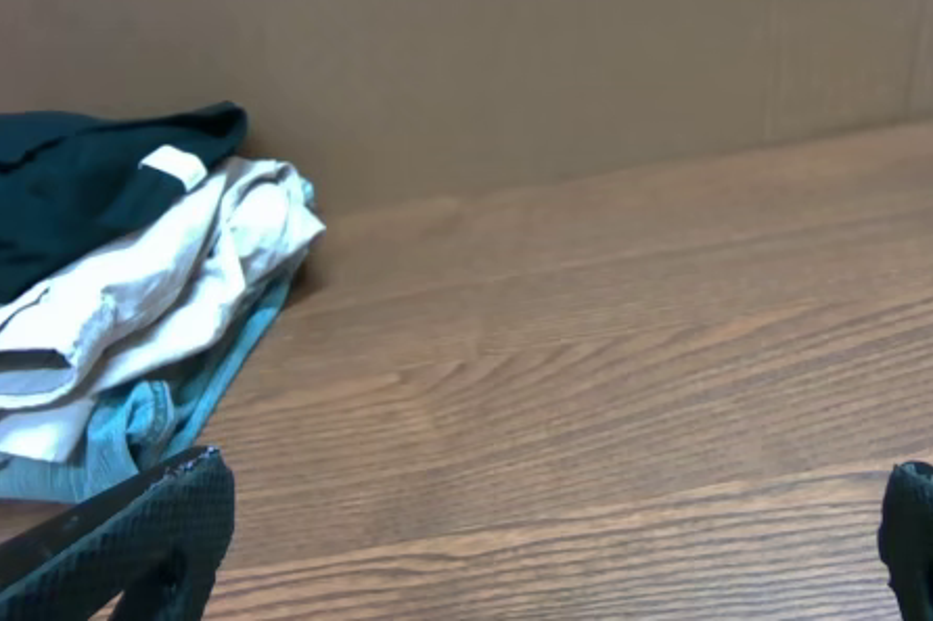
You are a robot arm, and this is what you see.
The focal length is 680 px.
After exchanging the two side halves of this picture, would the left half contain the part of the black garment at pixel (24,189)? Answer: No.
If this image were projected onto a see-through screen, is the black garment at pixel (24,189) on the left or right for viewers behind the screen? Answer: Right.
